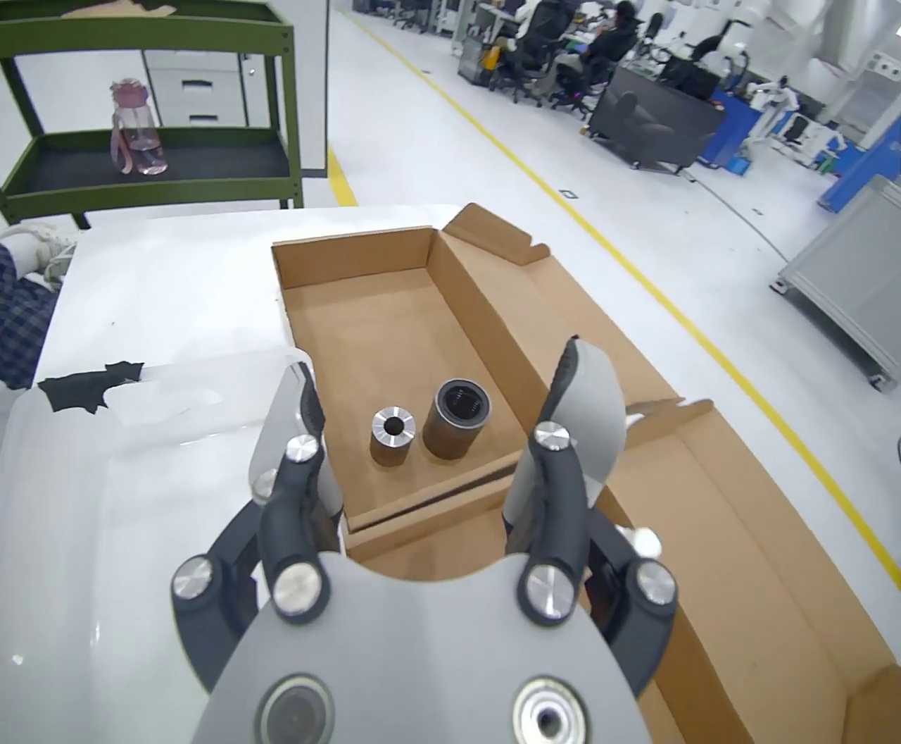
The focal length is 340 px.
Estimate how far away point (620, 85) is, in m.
2.794
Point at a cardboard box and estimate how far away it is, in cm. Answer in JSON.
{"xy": [771, 649], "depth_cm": 24.4}
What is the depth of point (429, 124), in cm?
254.8
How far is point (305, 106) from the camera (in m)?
1.602
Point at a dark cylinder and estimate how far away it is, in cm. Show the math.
Location: (461, 406)
Endpoints: (432, 453), (476, 383)
Size in pixels = √((476 - 432)² + (453 - 383)²) = 83 px
Physical size ≈ 8.1 cm
Depth = focal length · physical size / size in pixels = 340 · 8.1 / 83 = 33.2 cm
